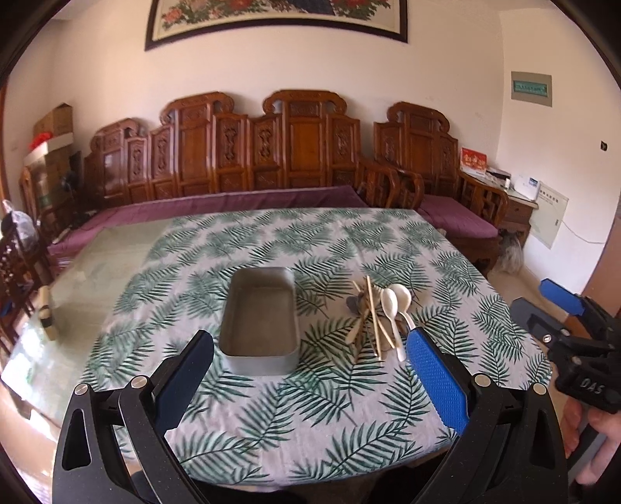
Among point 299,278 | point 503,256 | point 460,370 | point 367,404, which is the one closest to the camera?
point 460,370

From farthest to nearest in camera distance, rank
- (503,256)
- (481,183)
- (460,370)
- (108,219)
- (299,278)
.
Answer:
1. (503,256)
2. (481,183)
3. (108,219)
4. (299,278)
5. (460,370)

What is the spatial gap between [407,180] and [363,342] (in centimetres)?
92.7

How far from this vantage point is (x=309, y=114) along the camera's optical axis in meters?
1.251

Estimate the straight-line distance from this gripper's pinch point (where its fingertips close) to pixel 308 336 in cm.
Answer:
28.0

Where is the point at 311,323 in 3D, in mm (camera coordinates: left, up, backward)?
(-2, -106, -420)

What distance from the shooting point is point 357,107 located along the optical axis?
127.7 centimetres

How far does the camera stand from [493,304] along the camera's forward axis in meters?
0.453

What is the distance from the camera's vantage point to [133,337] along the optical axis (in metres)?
0.350

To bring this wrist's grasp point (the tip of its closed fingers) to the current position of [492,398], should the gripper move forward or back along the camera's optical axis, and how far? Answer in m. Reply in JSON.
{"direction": "back", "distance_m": 0.077}

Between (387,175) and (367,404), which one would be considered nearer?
(367,404)

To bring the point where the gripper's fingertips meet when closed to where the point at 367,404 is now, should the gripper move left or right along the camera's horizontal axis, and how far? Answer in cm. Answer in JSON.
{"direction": "right", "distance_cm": 8.2}

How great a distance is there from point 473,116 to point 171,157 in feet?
7.341

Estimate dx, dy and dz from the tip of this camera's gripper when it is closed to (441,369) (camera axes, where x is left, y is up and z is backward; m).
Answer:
(-0.053, -0.008, 0.052)

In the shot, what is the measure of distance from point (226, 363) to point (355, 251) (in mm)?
433

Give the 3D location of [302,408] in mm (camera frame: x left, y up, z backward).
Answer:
(10, -200, -286)

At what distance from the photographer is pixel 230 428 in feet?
0.820

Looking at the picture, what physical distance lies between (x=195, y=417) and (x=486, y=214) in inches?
66.28

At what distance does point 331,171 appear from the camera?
1398mm

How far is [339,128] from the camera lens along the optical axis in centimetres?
129.8

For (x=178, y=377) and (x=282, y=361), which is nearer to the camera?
(x=178, y=377)

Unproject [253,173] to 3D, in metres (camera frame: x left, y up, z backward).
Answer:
(0.346, 0.550, -1.349)

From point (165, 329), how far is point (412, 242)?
0.689m

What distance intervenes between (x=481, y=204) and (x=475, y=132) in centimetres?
71.0

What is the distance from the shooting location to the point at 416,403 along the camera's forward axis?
285 mm

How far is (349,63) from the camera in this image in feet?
3.634

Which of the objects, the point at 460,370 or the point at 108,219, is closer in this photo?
the point at 460,370
